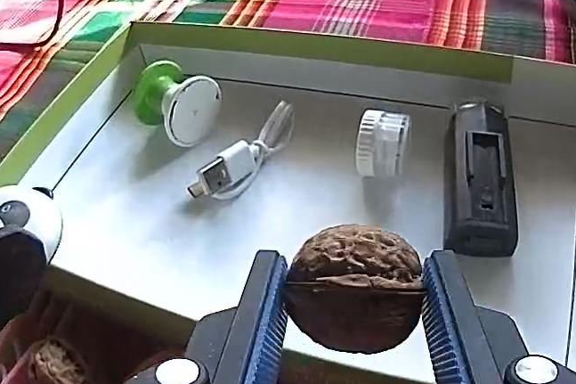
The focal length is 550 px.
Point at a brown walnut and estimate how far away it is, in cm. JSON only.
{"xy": [355, 299], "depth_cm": 10.8}
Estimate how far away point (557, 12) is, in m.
0.307
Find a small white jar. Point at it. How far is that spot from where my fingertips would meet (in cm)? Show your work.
Where the fingertips would meet: pixel (353, 281), depth ≈ 12.9 cm
Small white jar: pixel (385, 143), depth ≈ 21.3 cm
Forward = object depth - fingertip depth = 21.3 - 12.9 = 8.4 cm
Right of the fingertips ≈ 1.3 cm
Down from the fingertips ≈ -3.1 cm
Straight-line distance = √(forward² + right² + down²) = √(8.4² + 1.3² + (-3.1)²) = 9.0 cm
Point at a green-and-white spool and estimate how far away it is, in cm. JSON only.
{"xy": [175, 99], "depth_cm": 23.4}
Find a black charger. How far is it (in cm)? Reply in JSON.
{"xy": [480, 179], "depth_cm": 20.0}
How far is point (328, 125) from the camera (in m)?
0.256
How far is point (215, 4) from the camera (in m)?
0.352
